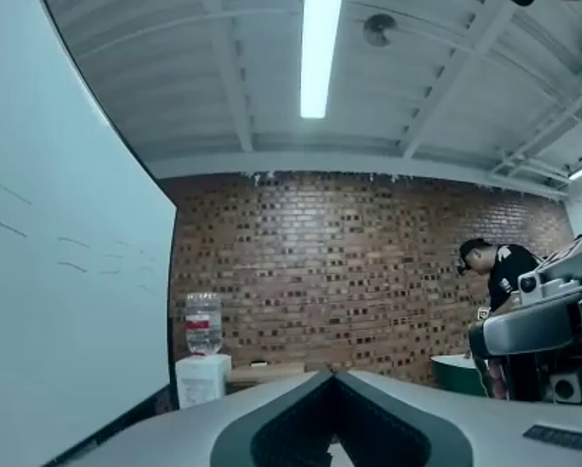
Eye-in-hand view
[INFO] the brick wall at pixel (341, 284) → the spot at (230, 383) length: 1.08 m
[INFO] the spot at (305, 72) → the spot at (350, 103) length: 0.79 m
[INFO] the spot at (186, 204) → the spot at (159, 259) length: 1.18 m
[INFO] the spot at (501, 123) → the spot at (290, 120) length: 2.25 m
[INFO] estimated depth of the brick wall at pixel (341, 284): 1.67 m
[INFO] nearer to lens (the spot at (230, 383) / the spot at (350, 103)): the spot at (230, 383)
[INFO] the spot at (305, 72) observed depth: 1.13 m
